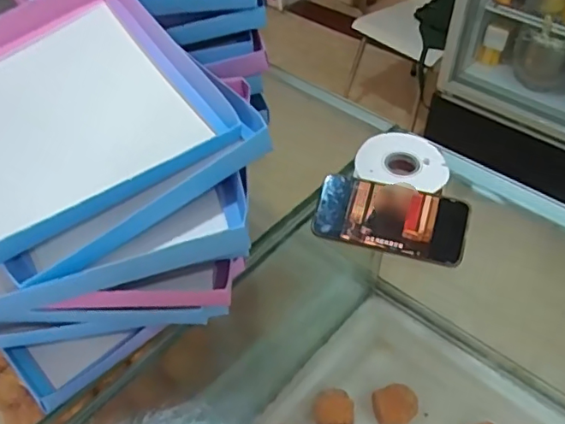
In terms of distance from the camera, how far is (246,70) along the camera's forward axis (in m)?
0.60

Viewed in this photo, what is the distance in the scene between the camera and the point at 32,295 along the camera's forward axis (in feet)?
1.35

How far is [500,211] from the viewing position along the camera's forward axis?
1534 millimetres

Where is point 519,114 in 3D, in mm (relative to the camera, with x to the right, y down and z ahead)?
(768, -315, 1811)

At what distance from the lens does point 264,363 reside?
0.79m

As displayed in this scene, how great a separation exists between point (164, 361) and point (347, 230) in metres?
0.33

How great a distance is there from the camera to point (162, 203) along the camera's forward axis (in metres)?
0.44

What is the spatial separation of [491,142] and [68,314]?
1744mm

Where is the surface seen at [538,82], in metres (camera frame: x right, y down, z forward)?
(0.821, -0.416, 1.791)

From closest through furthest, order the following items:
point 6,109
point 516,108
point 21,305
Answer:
point 21,305 < point 6,109 < point 516,108

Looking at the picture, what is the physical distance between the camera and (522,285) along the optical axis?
5.080ft

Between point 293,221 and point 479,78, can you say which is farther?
point 479,78

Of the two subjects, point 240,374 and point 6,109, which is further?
point 240,374

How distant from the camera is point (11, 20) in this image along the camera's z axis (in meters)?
0.53

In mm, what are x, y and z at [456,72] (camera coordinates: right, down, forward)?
(585, -470, 1874)

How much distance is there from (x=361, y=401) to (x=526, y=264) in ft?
2.99

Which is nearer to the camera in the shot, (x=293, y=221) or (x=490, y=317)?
(x=293, y=221)

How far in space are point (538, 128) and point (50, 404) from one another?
1.72 m

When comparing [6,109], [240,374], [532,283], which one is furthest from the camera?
[532,283]

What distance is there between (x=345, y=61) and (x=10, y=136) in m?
2.36

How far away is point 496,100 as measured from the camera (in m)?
1.83

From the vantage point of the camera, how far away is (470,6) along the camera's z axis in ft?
5.61

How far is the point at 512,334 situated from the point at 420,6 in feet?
4.52
